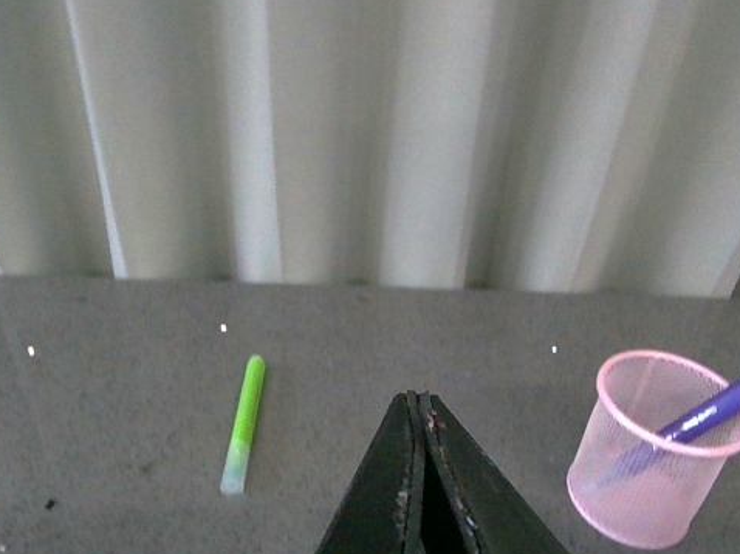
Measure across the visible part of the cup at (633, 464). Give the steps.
True size ≈ 12.5 cm
Edge pixels: (592, 524), (702, 366)
Size in pixels = √((702 − 592)² + (524 − 366)²) = 193 px
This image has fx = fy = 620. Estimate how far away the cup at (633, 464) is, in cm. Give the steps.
Distance = focal length × true size ÷ size in pixels = 620 × 12.5 ÷ 193 = 40.2 cm
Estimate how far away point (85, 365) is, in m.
0.523
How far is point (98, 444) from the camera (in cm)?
44.9
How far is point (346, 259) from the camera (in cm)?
66.3
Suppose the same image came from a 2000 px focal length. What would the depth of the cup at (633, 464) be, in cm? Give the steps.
Distance = focal length × true size ÷ size in pixels = 2000 × 12.5 ÷ 193 = 129.5 cm
